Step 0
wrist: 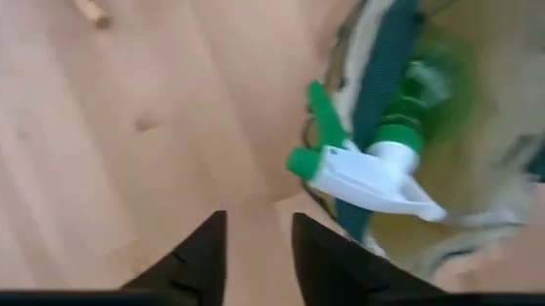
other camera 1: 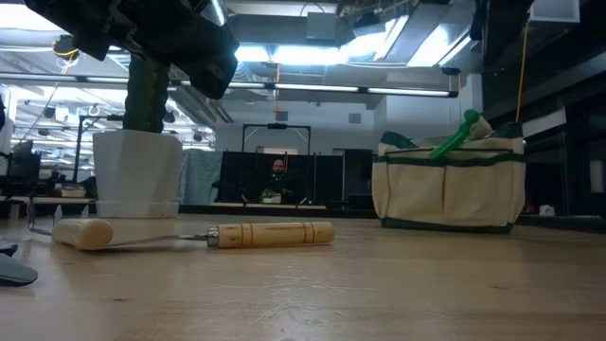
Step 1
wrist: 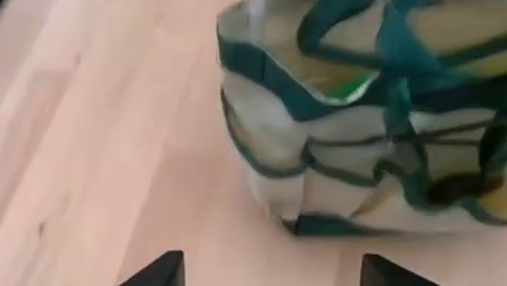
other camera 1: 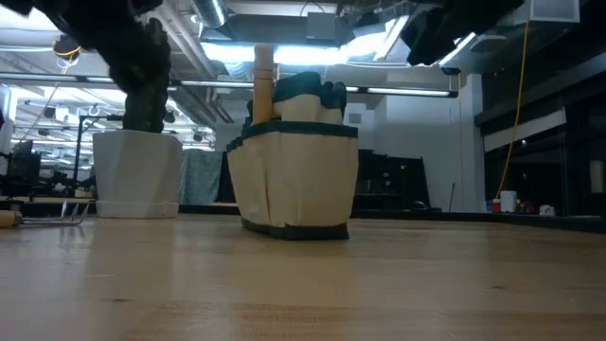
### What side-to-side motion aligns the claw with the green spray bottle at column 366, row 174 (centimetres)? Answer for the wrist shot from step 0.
5.8 centimeters to the right.

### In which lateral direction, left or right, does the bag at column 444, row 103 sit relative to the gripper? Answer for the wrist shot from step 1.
Right.

